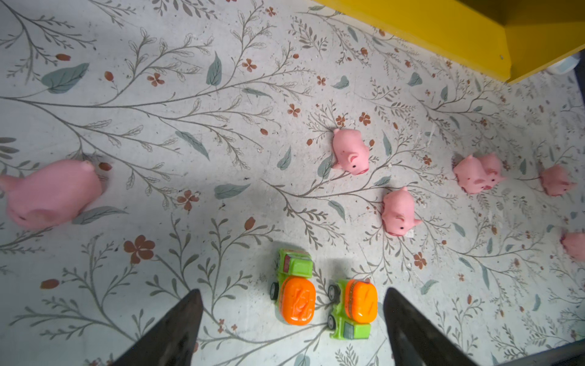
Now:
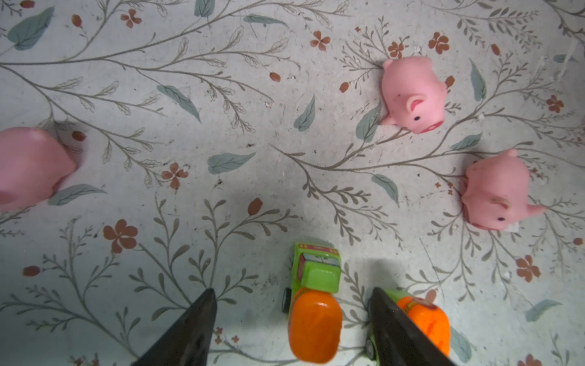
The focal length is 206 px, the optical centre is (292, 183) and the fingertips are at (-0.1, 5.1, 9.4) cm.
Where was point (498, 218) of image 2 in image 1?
[400, 227]
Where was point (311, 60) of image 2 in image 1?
[288, 122]
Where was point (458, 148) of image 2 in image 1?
[378, 184]
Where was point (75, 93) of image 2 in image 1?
[104, 132]
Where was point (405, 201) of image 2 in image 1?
[349, 218]
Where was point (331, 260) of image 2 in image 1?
[306, 257]
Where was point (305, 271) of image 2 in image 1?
[291, 264]
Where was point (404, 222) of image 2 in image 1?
[349, 233]
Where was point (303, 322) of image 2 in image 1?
[292, 297]
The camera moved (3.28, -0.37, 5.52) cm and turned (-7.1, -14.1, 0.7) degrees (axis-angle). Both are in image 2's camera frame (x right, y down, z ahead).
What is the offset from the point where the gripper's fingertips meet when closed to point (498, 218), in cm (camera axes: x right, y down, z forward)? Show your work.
Match in image 1: (400, 227)
Lens distortion: small
Without the rotation = (400, 227) rotated by (7.1, 14.1, -0.7) degrees = (473, 204)
Disparity in x = 473 - 498 = -25 px
Pixels from centre = 473 - 292 = 181 px
Depth = (focal length · move right - pixels from centre · move ahead) / disparity = (206 · 3.28 - 181 · 5.52) / (-25) = (675.68 - 999.12) / (-25) = -323.44 / (-25) = 12.9 cm
Right of the camera = (x - centre x) · depth / focal length = (498 - 292) · 12.9 / 206 = 12.9 cm
Down from the camera = (y - centre y) · depth / focal length = (218 - 183) · 12.9 / 206 = 2.2 cm
Offset = (right, down, depth) - fingertips = (12.9, 2.2, 12.9) - (-0.1, 5.1, 9.4) = (13.0, -2.9, 3.5) cm
Between the fingers? no
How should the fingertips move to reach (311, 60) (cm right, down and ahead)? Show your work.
Match in image 1: (288, 122)
Lens distortion: small
Without the rotation = (288, 122) rotated by (7.1, 14.1, -0.7) degrees = (340, 91)
Disparity in y = 91 - 60 = 31 px
Pixels from centre = 91 - 183 = -92 px
Depth = (focal length · move down - pixels from centre · move ahead) / disparity = (206 · (-0.37) - (-92) · 5.52) / 31 = (-76.22 - (-507.84)) / 31 = 431.62 / 31 = 13.9 cm
Right of the camera ≈ 1.2 cm
Down from the camera ≈ -7.8 cm
Offset = (right, down, depth) - fingertips = (1.2, -7.8, 13.9) - (-0.1, 5.1, 9.4) = (1.3, -12.9, 4.5) cm
Between the fingers? no
